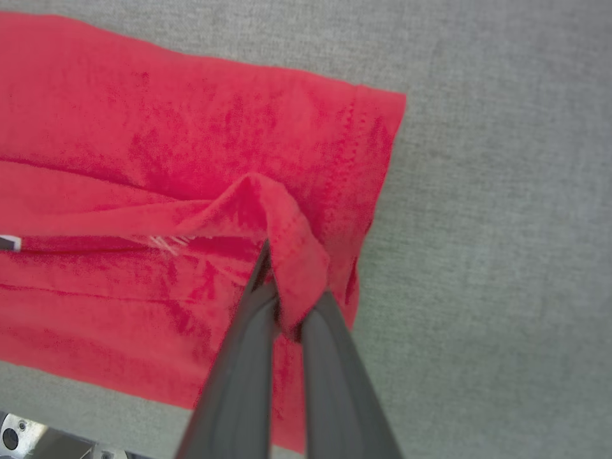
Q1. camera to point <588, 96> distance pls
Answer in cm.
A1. approx. 11.8 centimeters

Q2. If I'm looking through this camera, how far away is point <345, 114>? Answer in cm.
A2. approx. 10.6 centimeters

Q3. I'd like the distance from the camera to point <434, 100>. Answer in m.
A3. approx. 0.118 meters

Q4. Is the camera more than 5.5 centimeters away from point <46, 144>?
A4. yes

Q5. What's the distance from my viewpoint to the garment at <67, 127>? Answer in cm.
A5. approx. 11.2 centimeters

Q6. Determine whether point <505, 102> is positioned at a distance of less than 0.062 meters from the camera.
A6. no

